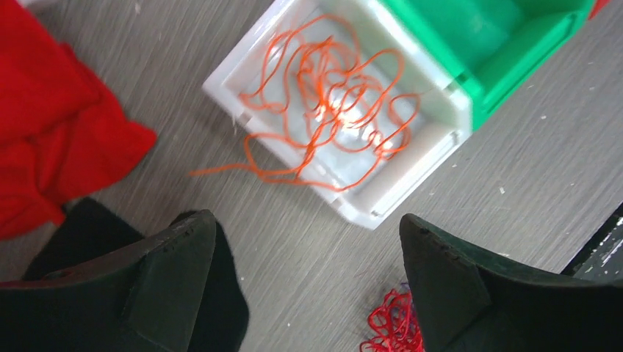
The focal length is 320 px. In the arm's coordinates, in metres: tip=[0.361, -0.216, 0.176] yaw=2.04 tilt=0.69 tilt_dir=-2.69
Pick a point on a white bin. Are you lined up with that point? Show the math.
White bin: at (412, 183)
Where the gripper would land if lowered straight down: (306, 182)
Gap right in the image ≈ 0.092 m
Gap up in the image ≈ -0.009 m
Image right, in the arm's axes = (cos(yaw), sin(yaw)) = (cos(2.04), sin(2.04)) = (-0.452, 0.892)
Image up, in the arm's axes = (-sin(yaw), cos(yaw)) = (-0.892, -0.452)
Move = gap right × image right + gap up × image up = 0.092 × (-0.452, 0.892) + (-0.009) × (-0.892, -0.452) = (-0.034, 0.086) m
Goal = tip + move = (0.361, -0.216) + (-0.034, 0.086) = (0.327, -0.130) m
Length of the move = √((-0.034)² + 0.086²) = 0.092 m
Lined up (within 0.02 m)? 0.092 ≥ 0.02, so no
